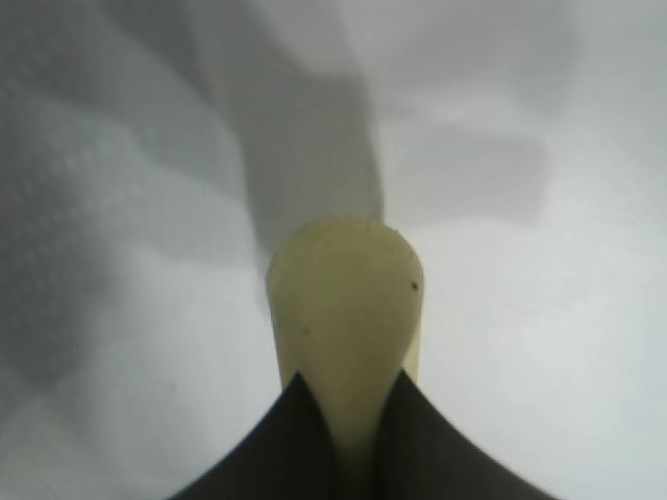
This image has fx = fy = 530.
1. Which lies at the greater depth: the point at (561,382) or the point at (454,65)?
the point at (561,382)
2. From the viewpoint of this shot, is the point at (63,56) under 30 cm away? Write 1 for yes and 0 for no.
1
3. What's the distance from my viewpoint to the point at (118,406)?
about 21.2 cm
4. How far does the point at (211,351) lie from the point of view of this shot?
about 19.7 cm
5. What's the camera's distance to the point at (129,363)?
about 20.3 cm
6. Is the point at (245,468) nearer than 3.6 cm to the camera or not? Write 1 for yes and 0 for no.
0
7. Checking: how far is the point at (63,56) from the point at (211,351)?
about 10.8 cm
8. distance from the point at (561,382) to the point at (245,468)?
about 14.8 cm
